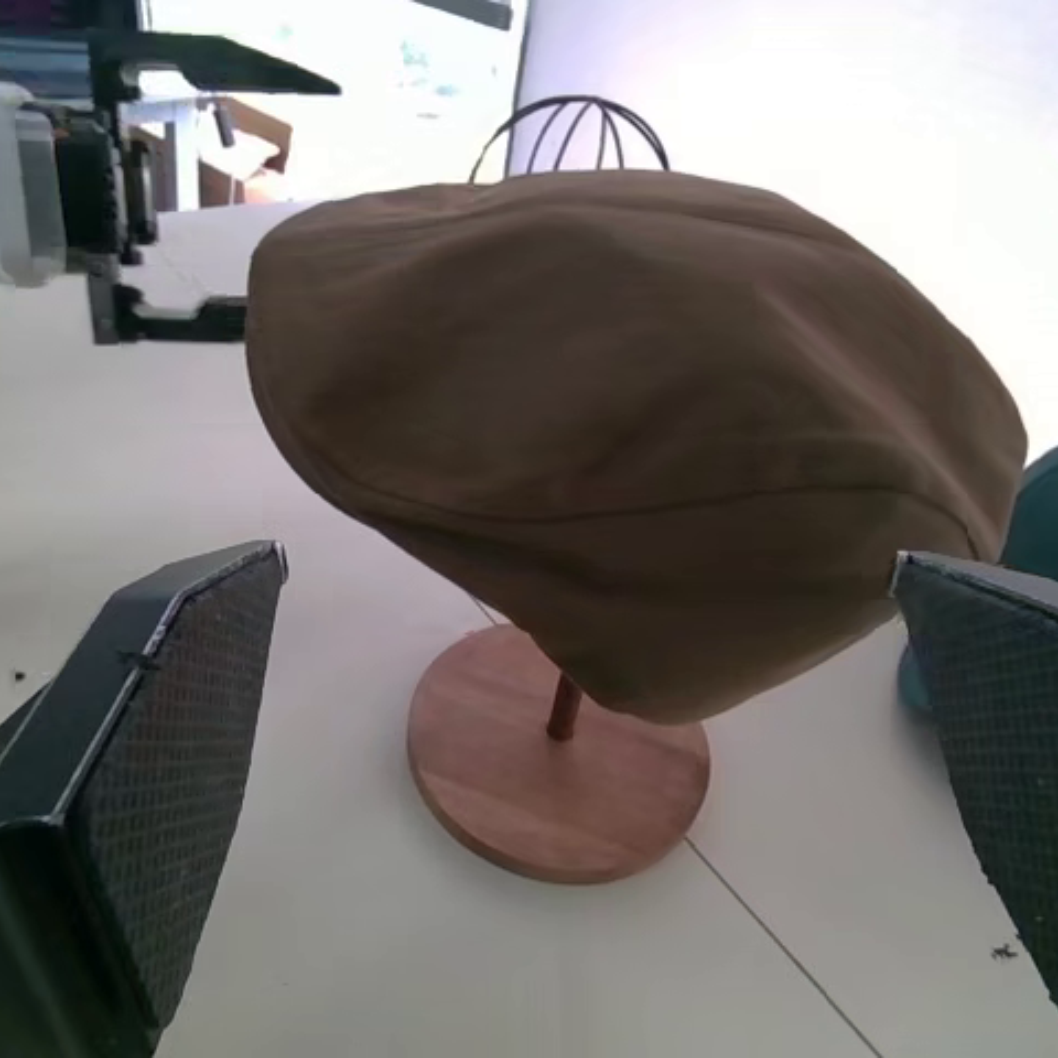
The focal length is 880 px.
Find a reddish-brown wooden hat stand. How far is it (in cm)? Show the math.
Position in the image: (578, 794)
Edges: (413, 698), (681, 837)
Size in the image = √((681 − 413)² + (837 − 698)²) = 302 px
Real size ≈ 13.2 cm
Distance = focal length × real size / size in the image = 880 × 13.2 / 302 = 38.5 cm
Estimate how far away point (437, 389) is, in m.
0.230
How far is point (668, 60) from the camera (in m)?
0.907
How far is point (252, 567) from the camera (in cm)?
9.1
